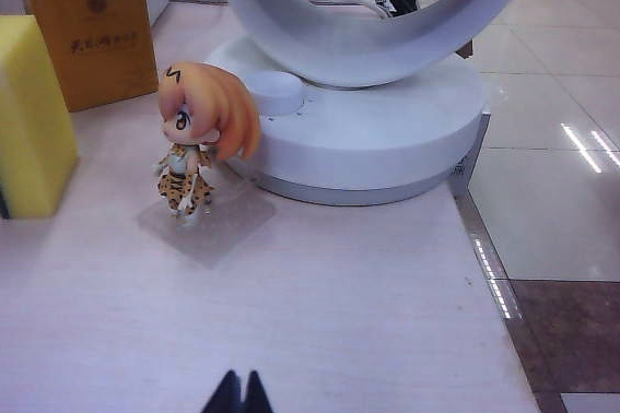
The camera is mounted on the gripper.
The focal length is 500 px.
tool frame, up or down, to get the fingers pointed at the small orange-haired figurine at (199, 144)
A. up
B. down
B
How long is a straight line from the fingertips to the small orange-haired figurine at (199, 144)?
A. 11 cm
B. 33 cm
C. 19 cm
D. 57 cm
C
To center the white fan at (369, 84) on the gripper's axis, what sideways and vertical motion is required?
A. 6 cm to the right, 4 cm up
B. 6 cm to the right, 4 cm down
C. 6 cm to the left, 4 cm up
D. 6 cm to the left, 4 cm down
B
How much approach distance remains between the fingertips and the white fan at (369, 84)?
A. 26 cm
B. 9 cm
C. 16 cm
A
